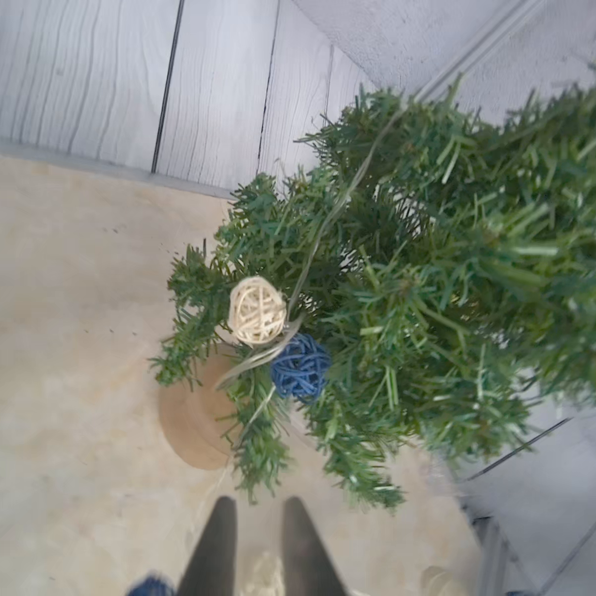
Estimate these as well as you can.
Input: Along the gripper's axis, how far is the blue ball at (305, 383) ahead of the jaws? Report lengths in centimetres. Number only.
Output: 5.2
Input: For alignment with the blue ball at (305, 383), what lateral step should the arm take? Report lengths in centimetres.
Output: right 2.4
